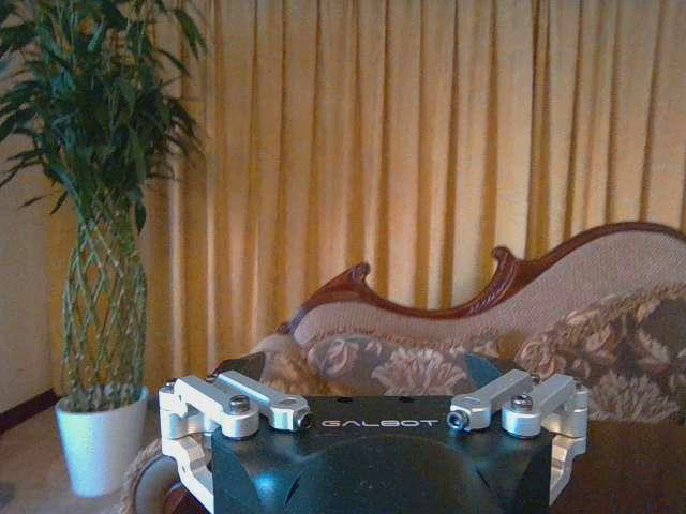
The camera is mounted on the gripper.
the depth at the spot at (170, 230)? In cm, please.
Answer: approximately 232.4 cm
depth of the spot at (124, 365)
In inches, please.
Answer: approximately 68.6 in
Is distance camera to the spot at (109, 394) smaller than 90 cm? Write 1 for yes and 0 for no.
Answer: 0
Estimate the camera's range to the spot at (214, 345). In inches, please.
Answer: approximately 92.6 in
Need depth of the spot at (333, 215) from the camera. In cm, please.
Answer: approximately 225.0 cm
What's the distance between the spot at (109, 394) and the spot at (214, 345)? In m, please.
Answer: approximately 0.692 m
